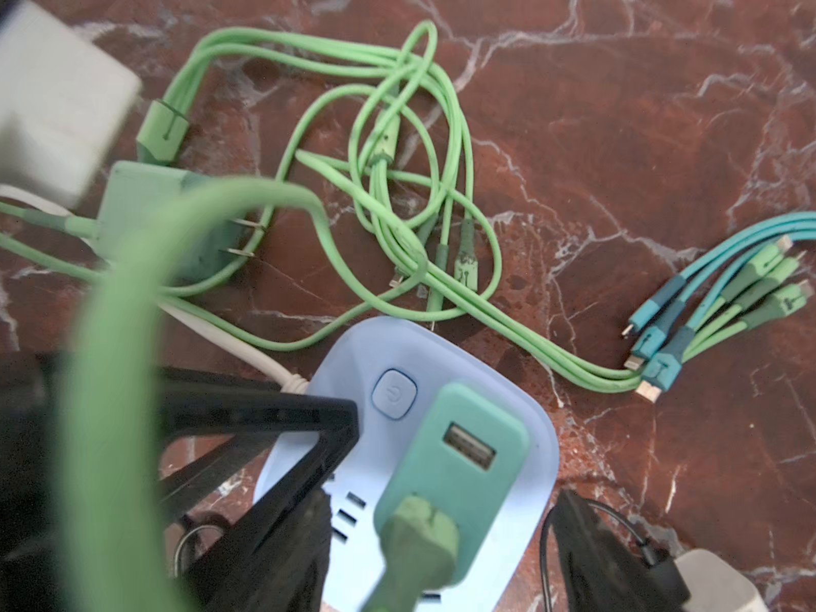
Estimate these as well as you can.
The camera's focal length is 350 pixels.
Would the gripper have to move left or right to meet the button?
left
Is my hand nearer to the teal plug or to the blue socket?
the teal plug
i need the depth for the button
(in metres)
approx. 0.13 meters
